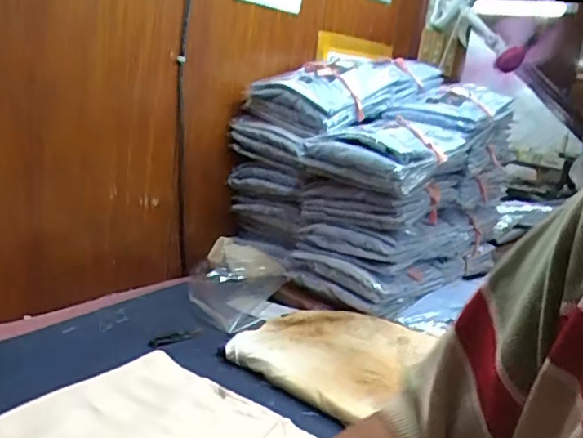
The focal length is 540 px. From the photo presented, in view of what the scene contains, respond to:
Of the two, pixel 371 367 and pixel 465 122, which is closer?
pixel 371 367

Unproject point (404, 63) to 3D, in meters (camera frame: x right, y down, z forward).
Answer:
(0.285, -0.392, 1.372)

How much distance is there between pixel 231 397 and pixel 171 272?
0.726m

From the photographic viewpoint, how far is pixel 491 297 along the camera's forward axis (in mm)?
288

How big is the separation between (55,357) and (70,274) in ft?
1.279

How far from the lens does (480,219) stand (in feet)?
4.161

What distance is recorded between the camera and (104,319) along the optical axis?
93.4cm

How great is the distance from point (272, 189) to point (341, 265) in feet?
0.855

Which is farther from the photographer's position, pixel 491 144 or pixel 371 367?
pixel 491 144

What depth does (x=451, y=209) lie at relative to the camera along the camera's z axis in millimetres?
1139

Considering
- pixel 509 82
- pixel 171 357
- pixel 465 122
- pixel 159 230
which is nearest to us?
pixel 171 357

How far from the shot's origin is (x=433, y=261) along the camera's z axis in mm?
1121

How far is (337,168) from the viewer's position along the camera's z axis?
98.8cm

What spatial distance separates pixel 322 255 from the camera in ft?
3.375

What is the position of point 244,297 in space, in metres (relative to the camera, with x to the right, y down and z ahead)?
(-0.090, 0.149, 1.044)

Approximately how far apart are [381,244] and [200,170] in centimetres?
56.3

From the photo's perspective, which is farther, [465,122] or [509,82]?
[509,82]

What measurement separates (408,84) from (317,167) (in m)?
0.434

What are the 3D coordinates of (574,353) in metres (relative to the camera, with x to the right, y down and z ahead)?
(0.116, 0.055, 0.223)

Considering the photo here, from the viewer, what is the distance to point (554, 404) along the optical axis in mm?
230

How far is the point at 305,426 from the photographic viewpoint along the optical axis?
27.75 inches

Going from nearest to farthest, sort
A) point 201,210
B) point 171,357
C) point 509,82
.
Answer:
point 171,357, point 201,210, point 509,82

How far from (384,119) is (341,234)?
32.2cm
